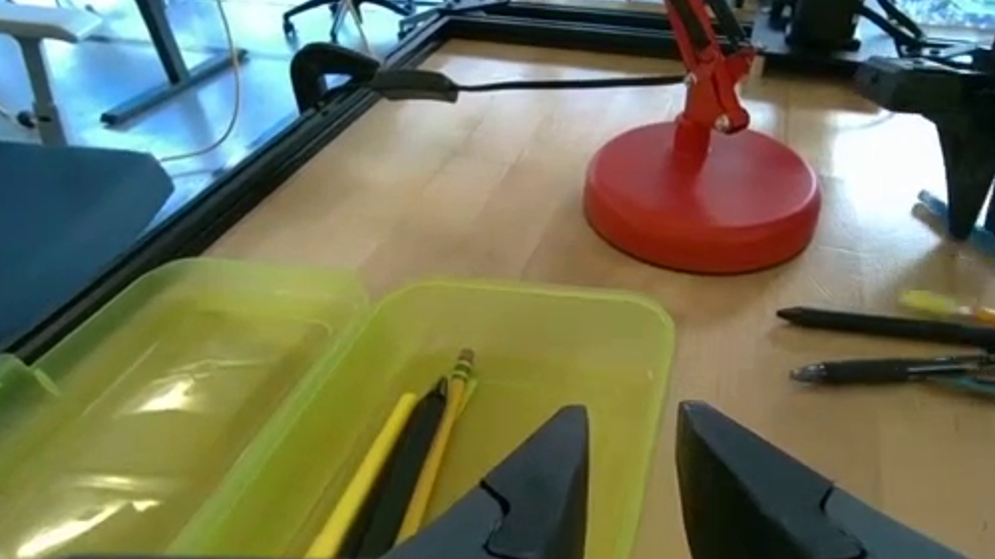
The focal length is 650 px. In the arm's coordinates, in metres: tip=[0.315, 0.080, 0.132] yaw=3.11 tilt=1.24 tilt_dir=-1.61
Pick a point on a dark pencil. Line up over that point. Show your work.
Dark pencil: at (408, 452)
Going straight down, the gripper lands: below the picture
Gap right in the picture: about -0.068 m
Gap up in the picture: about 0.102 m
Picture right, in the arm's axes = (cos(yaw), sin(yaw)) = (cos(3.11), sin(3.11)) = (-1.000, 0.032)
Picture up, in the arm's axes = (-sin(yaw), cos(yaw)) = (-0.032, -1.000)
Move = gap right * picture right + gap up * picture up = -0.068 * (-1.000, 0.032) + 0.102 * (-0.032, -1.000) = (0.065, -0.104) m
New position = tip + move = (0.315, 0.080) + (0.065, -0.104) = (0.380, -0.024) m
Distance to move = sqrt(0.065^2 + (-0.104)^2) = 0.123 m
Lined up before moving (within 0.02 m)? 0.123 >= 0.02, so no
